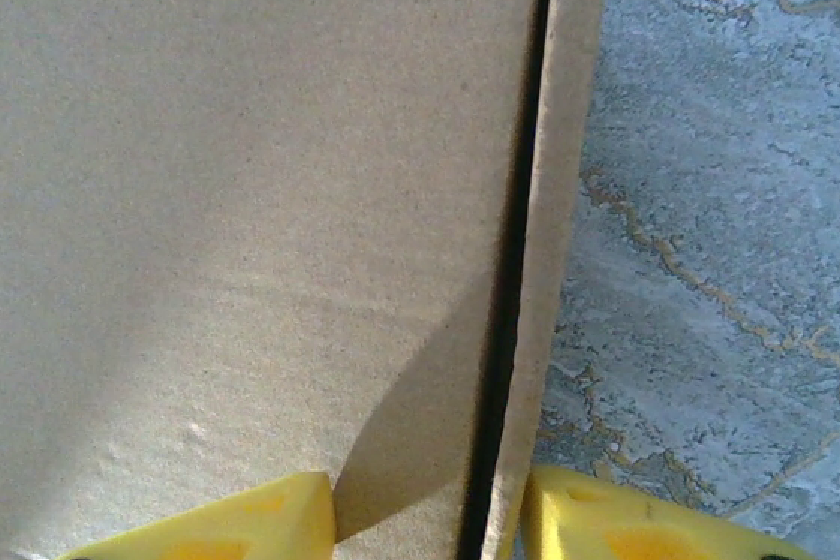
| the box located at (240,214) position wrt fingertips (mm; count right and up and forward as positive) | (-37, 33, 42) |
